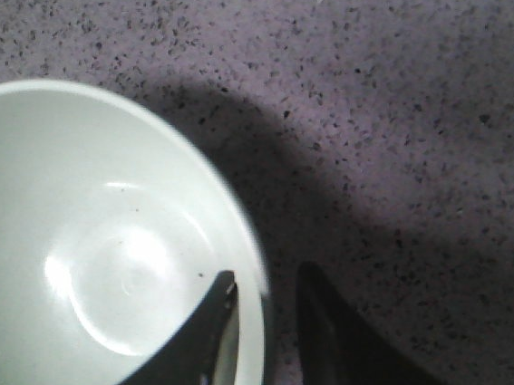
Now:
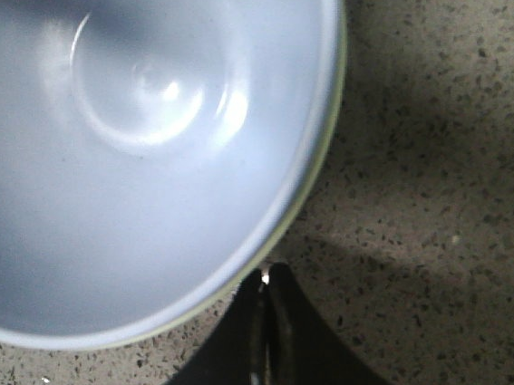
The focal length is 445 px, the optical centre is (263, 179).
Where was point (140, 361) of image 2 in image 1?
out of view
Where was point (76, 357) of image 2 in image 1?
out of view
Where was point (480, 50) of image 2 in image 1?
[395, 243]
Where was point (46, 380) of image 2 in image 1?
out of view
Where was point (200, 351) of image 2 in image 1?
on the gripper
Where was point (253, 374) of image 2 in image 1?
on the gripper
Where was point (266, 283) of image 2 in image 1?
on the gripper
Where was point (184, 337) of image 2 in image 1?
out of view
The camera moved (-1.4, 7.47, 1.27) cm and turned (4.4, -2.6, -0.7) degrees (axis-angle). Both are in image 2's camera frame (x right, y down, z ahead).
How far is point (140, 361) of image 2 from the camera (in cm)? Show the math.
Same point in image 1: out of view, so can't triangulate
Depth: about 15.8 cm
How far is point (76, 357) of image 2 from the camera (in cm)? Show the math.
Same point in image 1: out of view, so can't triangulate
Depth: about 16.5 cm
